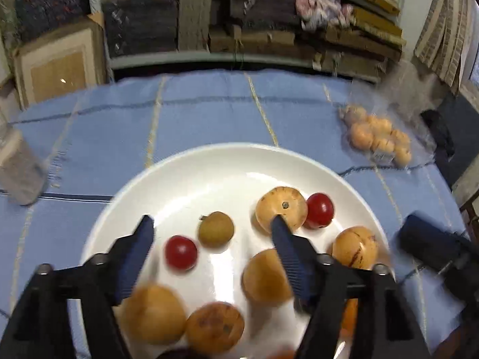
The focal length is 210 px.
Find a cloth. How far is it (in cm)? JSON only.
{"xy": [206, 110], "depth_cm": 29.7}
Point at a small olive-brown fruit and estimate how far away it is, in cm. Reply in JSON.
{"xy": [216, 229], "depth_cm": 15.3}
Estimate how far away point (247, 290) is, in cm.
13.6
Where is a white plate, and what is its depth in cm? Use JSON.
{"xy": [212, 157], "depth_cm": 19.7}
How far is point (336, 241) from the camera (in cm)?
14.5
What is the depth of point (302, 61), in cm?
104.4
